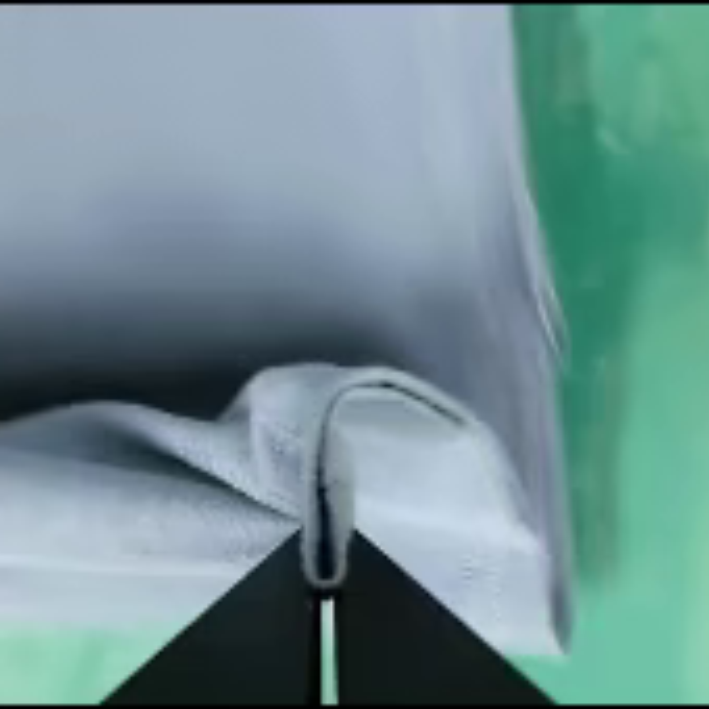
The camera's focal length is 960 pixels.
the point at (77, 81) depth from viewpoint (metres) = 0.24
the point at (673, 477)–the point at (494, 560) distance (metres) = 0.05
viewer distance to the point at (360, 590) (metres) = 0.13
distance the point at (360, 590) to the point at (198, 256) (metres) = 0.14
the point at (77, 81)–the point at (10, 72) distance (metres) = 0.02
